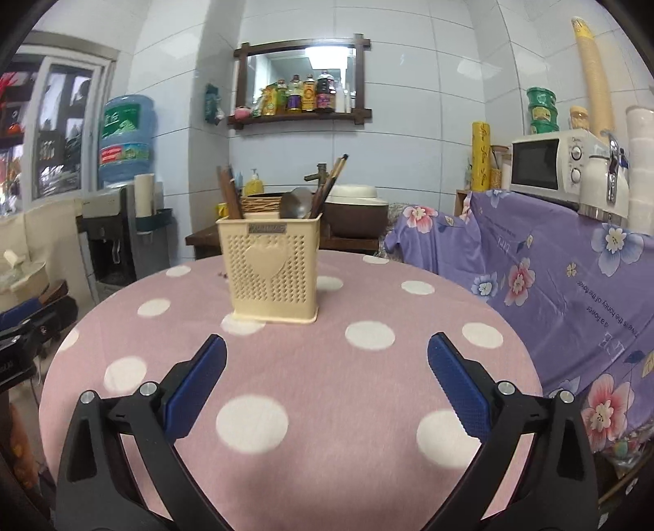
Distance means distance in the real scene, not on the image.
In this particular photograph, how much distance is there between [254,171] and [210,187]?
0.263 meters

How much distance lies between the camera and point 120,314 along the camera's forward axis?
347mm

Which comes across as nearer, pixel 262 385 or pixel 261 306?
pixel 262 385

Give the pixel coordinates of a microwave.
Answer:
(548,163)

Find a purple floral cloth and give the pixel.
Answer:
(573, 286)

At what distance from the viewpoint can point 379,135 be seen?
1.187 metres

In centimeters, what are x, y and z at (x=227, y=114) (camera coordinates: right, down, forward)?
(-56.3, -85.5, 115.8)

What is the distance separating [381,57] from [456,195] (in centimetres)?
90.8

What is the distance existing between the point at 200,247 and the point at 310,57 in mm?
1195

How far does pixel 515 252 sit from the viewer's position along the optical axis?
2.236ft

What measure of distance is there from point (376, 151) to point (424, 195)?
35.1cm

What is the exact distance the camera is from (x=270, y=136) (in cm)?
122.8

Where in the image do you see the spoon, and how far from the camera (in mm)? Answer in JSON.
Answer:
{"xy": [295, 203], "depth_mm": 362}

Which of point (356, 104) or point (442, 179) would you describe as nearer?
point (356, 104)

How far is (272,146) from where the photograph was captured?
4.090 feet

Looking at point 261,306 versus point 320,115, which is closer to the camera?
point 261,306

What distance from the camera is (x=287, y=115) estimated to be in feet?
3.607

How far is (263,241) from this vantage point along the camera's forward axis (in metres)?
0.330

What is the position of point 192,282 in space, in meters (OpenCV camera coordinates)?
(-0.303, 0.038, 0.509)

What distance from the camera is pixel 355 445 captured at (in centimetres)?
17.7
